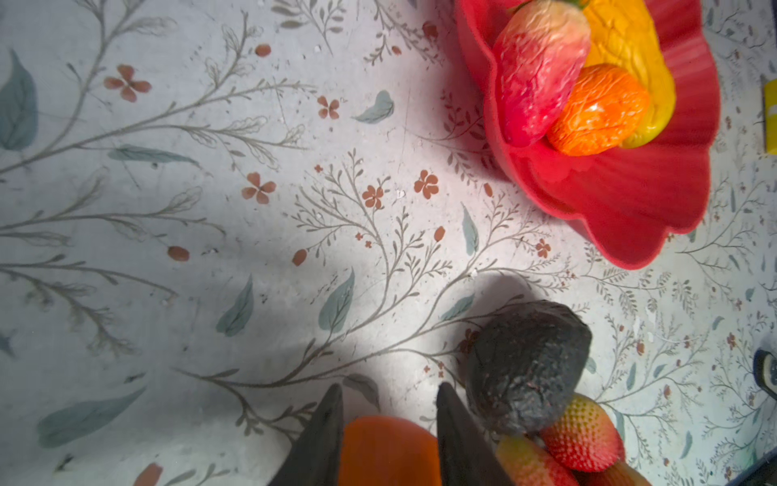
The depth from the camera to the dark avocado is 13.1 centimetres.
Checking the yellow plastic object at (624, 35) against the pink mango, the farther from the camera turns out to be the yellow plastic object.
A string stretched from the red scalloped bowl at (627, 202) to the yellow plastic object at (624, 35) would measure 10.7 centimetres.
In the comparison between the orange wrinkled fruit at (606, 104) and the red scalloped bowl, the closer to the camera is the orange wrinkled fruit.
